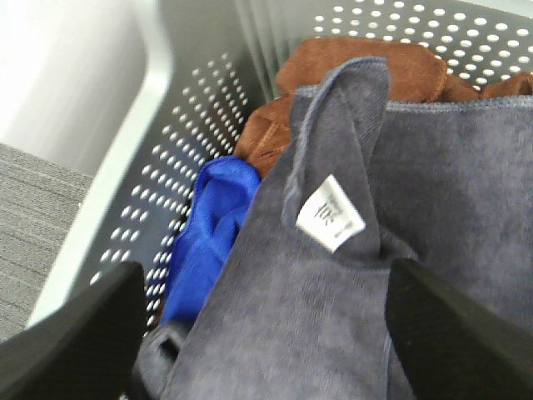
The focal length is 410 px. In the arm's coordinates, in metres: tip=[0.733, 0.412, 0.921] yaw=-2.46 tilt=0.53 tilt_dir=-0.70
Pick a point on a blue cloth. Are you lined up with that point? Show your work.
Blue cloth: at (226, 185)
Where the gripper would land: (280, 272)
Gap right in the picture ≈ -0.037 m
Gap up in the picture ≈ 0.052 m
Picture right, in the arm's axes = (cos(yaw), sin(yaw)) = (cos(-2.46), sin(-2.46)) = (-0.777, -0.630)
Picture up, in the arm's axes = (-sin(yaw), cos(yaw)) = (0.630, -0.777)
Move = gap right × picture right + gap up × picture up = -0.037 × (-0.777, -0.630) + 0.052 × (0.630, -0.777) = (0.062, -0.017) m
Goal = tip + move = (0.733, 0.412) + (0.062, -0.017) = (0.795, 0.395) m
Distance to move = √(0.062² + (-0.017)²) = 0.064 m
Lined up (within 0.02 m)? 0.064 ≥ 0.02, so no
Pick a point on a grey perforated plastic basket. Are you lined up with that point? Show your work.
Grey perforated plastic basket: at (217, 52)
Where the gripper would land: (280, 272)
Gap right in the picture ≈ -0.033 m
Gap up in the picture ≈ 0.112 m
Picture right, in the arm's axes = (cos(yaw), sin(yaw)) = (cos(-2.46), sin(-2.46)) = (-0.777, -0.630)
Picture up, in the arm's axes = (-sin(yaw), cos(yaw)) = (0.630, -0.777)
Move = gap right × picture right + gap up × picture up = -0.033 × (-0.777, -0.630) + 0.112 × (0.630, -0.777) = (0.096, -0.066) m
Goal = tip + move = (0.733, 0.412) + (0.096, -0.066) = (0.829, 0.346) m
Distance to move = √(0.096² + (-0.066)²) = 0.116 m
Lined up (within 0.02 m)? 0.116 ≥ 0.02, so no
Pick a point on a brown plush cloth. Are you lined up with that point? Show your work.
Brown plush cloth: at (519, 83)
Where the gripper would land: (280, 272)
Gap right in the picture ≈ 0.130 m
Gap up in the picture ≈ 0.103 m
Picture right, in the arm's axes = (cos(yaw), sin(yaw)) = (cos(-2.46), sin(-2.46)) = (-0.777, -0.630)
Picture up, in the arm's axes = (-sin(yaw), cos(yaw)) = (0.630, -0.777)
Move = gap right × picture right + gap up × picture up = 0.130 × (-0.777, -0.630) + 0.103 × (0.630, -0.777) = (-0.036, -0.162) m
Goal = tip + move = (0.733, 0.412) + (-0.036, -0.162) = (0.697, 0.250) m
Distance to move = √((-0.036)² + (-0.162)²) = 0.166 m
Lined up (within 0.02 m)? 0.166 ≥ 0.02, so no
